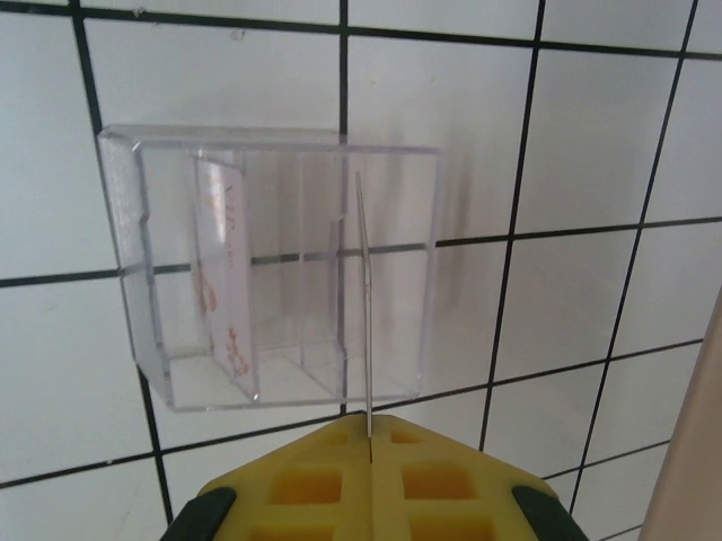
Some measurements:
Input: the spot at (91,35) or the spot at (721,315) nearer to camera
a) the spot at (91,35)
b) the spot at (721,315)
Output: a
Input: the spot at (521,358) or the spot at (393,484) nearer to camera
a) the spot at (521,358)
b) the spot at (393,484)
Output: b
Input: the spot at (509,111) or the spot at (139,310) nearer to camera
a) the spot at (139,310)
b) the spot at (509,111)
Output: a
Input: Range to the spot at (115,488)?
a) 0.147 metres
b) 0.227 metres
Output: b
